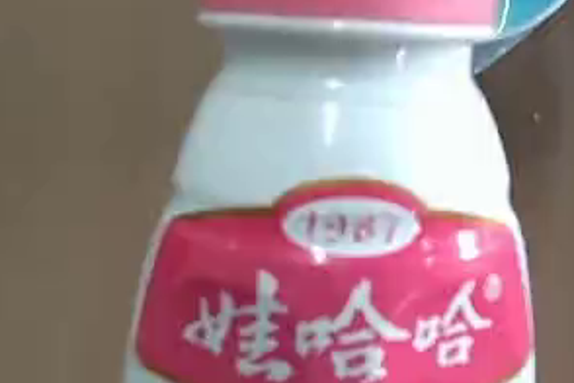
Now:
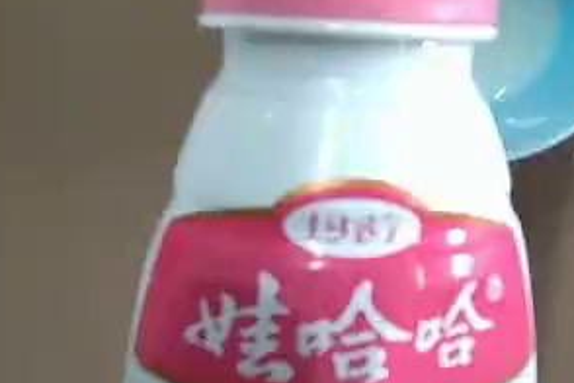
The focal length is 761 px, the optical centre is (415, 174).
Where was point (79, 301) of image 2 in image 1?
[82, 298]
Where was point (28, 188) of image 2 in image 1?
[32, 191]
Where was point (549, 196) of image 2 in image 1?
[522, 156]
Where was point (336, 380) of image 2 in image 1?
moved
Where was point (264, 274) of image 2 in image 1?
moved
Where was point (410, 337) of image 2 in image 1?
moved
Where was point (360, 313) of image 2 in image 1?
moved
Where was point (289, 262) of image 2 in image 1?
moved
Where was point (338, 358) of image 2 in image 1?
moved
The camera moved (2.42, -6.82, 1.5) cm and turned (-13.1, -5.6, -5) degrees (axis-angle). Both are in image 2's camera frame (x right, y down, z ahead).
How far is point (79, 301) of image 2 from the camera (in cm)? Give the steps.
In image 1: (82, 298)
Lens distortion: small
Without the rotation = (82, 298) rotated by (13.1, 5.6, 5) degrees = (168, 97)
Shift in y = 97 - 301 = -204 px
Pixels from centre = 97 - 174 = -77 px
Depth = (focal length * move down - pixels from centre * move ahead) / shift = (761 * (-6.82) - (-77) * 1.5) / (-204) = (-5190.02 - (-115.5)) / (-204) = -5074.52 / (-204) = 24.9 cm
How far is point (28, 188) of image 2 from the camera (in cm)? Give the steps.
In image 1: (32, 191)
Lens distortion: small
Without the rotation = (32, 191) rotated by (13.1, 5.6, 5) degrees = (120, -12)
Shift in y = -12 - 188 = -200 px
Pixels from centre = -12 - 174 = -186 px
Depth = (focal length * move down - pixels from centre * move ahead) / shift = (761 * (-6.82) - (-186) * 1.5) / (-200) = (-5190.02 - (-279)) / (-200) = -4911.02 / (-200) = 24.6 cm
